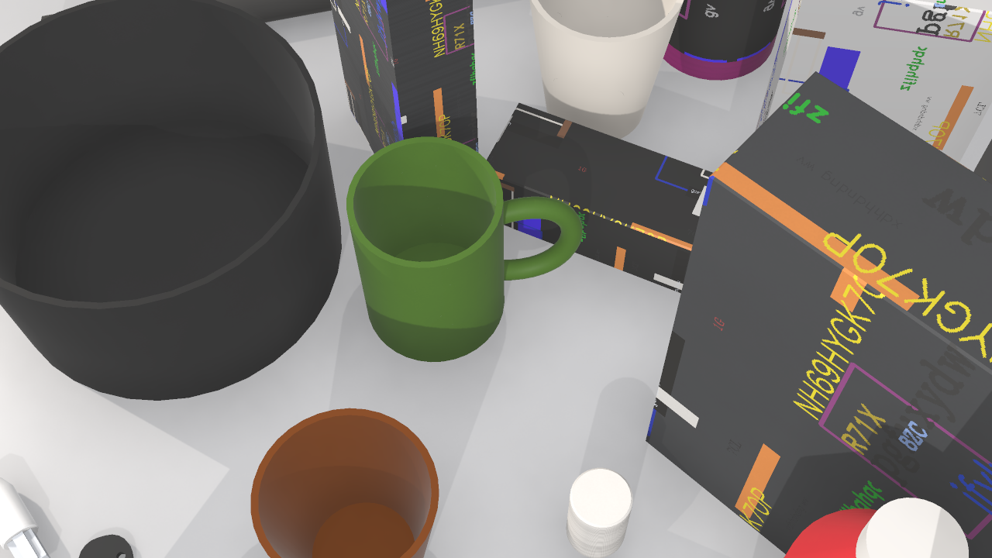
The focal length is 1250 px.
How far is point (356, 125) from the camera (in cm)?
66.7
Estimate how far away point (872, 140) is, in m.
0.395
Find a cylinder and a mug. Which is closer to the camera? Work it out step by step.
Cylinder: pixel (598, 512), depth ~ 51.4 cm
Mug: pixel (437, 222), depth ~ 60.9 cm
Compare the depths: 51.4 < 60.9
Answer: cylinder
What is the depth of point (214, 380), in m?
0.580
